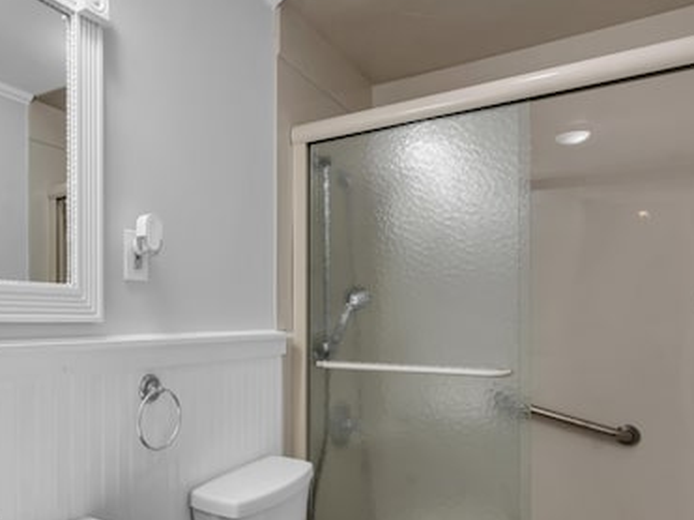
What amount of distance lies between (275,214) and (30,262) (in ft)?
3.19

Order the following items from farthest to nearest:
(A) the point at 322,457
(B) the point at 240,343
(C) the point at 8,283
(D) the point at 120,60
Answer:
(A) the point at 322,457 → (B) the point at 240,343 → (D) the point at 120,60 → (C) the point at 8,283

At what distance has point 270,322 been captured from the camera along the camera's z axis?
197 centimetres

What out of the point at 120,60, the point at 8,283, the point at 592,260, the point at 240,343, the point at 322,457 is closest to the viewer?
the point at 8,283

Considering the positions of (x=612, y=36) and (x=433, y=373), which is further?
(x=612, y=36)

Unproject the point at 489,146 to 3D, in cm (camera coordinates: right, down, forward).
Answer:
(40, -32, 189)

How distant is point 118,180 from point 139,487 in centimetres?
71

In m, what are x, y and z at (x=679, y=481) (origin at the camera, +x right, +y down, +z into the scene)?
(1.14, 0.78, 2.30)

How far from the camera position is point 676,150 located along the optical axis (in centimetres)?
239

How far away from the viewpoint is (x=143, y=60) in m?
1.49

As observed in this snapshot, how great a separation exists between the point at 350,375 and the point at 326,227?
0.50m

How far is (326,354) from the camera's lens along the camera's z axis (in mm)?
2089

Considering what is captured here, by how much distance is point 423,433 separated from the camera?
193cm

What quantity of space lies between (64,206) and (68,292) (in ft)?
0.59

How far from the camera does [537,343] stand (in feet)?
8.31

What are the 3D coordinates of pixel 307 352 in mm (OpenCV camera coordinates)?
(-137, 316, 2092)

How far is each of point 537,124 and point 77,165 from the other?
1822 mm

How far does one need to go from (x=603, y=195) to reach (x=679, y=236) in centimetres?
29

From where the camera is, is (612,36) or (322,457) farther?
(612,36)

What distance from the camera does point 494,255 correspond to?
1855 mm

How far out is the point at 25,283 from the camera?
45.0 inches

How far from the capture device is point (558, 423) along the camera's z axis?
248cm
